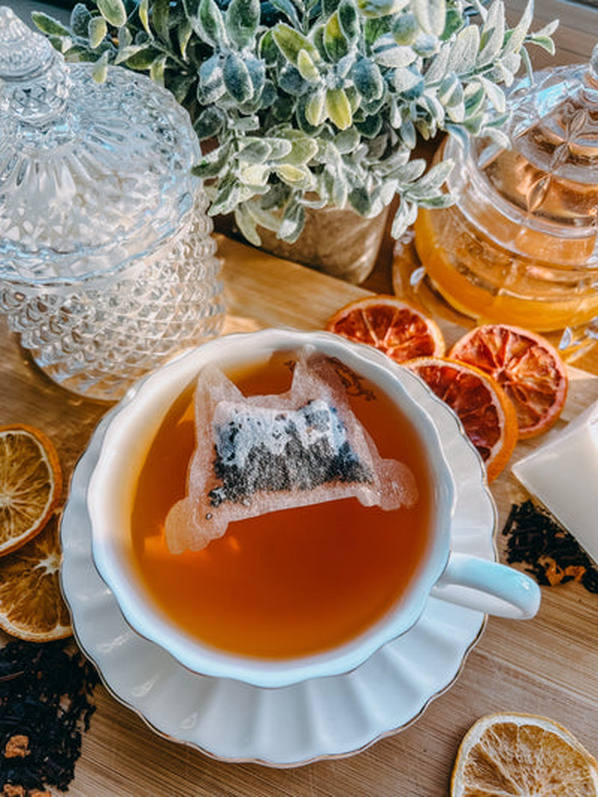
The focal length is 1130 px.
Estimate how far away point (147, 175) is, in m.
0.35
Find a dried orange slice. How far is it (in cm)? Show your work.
Position in the image: (474, 407)
Endpoints: (434, 358), (510, 455)
Apparent span = √((510 − 434)² + (455 − 358)²) = 123 px
Physical span ≈ 4.4 cm
Depth = focal length × physical span / apparent span = 1130 × 4.4 / 123 = 40.4 cm
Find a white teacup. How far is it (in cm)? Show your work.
Position in the image: (396, 621)
Endpoints: (100, 464), (535, 585)
Apparent span = √((535 − 100)² + (585 − 464)²) = 452 px
Physical span ≈ 12.8 cm
Depth = focal length × physical span / apparent span = 1130 × 12.8 / 452 = 32.0 cm
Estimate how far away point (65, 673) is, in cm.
37.2
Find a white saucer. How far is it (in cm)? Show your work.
Position in the image: (295, 705)
Endpoints: (97, 663), (480, 633)
Apparent span = √((480 − 97)² + (663 − 633)²) = 384 px
Physical span ≈ 11.8 cm
Depth = focal length × physical span / apparent span = 1130 × 11.8 / 384 = 34.7 cm
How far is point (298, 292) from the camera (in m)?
0.44
